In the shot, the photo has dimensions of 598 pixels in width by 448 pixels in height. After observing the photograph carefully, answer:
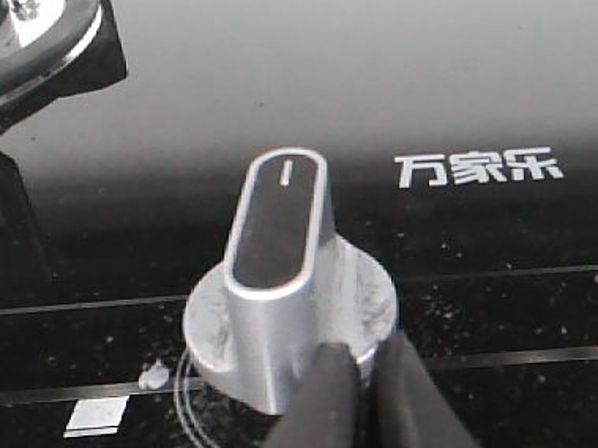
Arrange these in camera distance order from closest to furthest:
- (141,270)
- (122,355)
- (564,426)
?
(564,426) → (122,355) → (141,270)

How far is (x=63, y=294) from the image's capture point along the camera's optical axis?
199 mm

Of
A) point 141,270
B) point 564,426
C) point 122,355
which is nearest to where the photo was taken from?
point 564,426

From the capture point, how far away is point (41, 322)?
19.1cm

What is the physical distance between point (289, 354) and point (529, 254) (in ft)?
0.271

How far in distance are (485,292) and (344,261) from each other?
42 mm

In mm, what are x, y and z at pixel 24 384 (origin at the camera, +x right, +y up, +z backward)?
(-59, -34, -177)

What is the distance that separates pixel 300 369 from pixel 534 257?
0.262 feet

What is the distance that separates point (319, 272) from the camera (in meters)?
0.141

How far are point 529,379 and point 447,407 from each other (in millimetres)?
76

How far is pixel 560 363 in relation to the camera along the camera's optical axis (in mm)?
164

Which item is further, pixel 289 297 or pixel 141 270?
pixel 141 270

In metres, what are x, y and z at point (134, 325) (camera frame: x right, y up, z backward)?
(-0.038, -0.023, -0.187)

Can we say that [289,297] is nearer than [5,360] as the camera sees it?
Yes

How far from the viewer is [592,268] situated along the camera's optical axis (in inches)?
7.32

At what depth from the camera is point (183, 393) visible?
0.169 m

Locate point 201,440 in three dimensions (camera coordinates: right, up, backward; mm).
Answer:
(-19, -42, -159)

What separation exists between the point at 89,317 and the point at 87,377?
0.019 m

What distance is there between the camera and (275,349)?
0.136 metres

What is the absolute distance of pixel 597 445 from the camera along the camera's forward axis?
14.8cm

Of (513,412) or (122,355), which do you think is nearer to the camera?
(513,412)

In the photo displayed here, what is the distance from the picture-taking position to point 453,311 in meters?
0.179

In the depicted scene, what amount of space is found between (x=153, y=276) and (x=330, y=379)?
4.31 inches
